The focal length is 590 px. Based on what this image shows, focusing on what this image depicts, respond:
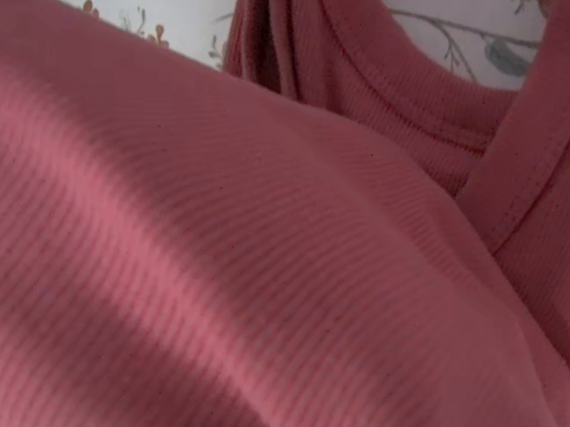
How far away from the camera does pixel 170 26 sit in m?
0.262

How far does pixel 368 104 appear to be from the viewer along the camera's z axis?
0.195m

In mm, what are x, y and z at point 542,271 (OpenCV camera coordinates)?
(74, 15, 156)

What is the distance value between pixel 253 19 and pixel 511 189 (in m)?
0.107

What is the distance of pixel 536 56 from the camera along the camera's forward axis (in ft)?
0.521

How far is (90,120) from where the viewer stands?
0.102 metres

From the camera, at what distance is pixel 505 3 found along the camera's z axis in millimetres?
173

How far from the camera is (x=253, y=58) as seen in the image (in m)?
0.216

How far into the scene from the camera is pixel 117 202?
9.6 cm

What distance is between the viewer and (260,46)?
216 mm

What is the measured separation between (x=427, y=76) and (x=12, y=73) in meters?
0.119

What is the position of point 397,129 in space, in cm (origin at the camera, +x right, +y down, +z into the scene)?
(3.8, -2.6, 18.9)

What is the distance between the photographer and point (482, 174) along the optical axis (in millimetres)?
166

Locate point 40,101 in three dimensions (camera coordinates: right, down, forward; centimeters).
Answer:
(-3.6, -1.6, 10.4)
